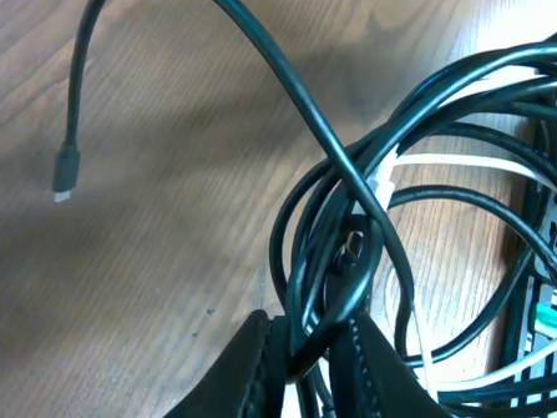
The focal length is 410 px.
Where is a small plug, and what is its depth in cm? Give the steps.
Location: (66, 164)
Opposite edges: (62, 199), (68, 146)
Span in pixels = sqrt((68 - 62)**2 + (199 - 146)**2) = 53 px
True span ~ 3.7 cm
Depth = focal length * true span / span in pixels = 410 * 3.7 / 53 = 28.6 cm
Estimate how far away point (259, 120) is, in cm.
32.9
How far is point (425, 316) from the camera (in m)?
0.315
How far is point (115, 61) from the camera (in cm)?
30.9
